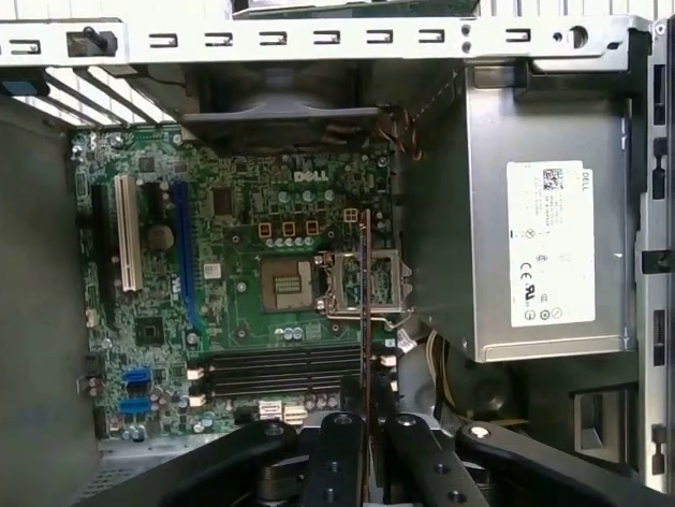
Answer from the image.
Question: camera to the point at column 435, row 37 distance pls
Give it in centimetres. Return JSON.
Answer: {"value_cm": 17.8}

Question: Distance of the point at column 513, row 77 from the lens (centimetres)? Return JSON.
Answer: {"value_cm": 19.4}

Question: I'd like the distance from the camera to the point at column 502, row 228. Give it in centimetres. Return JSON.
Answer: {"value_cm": 20.0}

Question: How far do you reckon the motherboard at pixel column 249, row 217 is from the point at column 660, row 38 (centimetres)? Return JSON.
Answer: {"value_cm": 26.6}

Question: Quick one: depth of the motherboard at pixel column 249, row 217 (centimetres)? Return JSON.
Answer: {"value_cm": 33.2}

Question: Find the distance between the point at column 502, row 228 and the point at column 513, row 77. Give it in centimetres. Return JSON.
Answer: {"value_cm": 6.9}

